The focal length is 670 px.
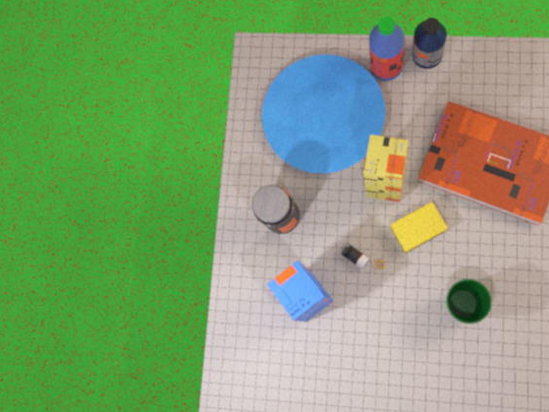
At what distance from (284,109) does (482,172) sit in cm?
41.7

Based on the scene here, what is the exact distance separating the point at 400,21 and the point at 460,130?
1070 mm

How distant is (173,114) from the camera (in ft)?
7.597

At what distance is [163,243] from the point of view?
2237mm

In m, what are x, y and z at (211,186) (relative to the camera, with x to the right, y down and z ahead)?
(-0.209, -0.066, 2.246)

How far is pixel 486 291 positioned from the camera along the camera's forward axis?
45.66 inches

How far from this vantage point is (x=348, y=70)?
1361 mm

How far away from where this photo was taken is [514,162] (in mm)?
1259

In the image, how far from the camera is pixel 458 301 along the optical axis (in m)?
1.251

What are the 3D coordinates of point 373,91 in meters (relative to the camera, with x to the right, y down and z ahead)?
(0.201, -0.231, 1.343)

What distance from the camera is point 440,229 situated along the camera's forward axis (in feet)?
4.099

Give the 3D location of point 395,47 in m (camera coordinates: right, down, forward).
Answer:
(0.222, -0.291, 1.219)

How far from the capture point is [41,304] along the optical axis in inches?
89.30

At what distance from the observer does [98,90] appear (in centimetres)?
237.8

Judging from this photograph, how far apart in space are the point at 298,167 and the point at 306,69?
8.26 inches
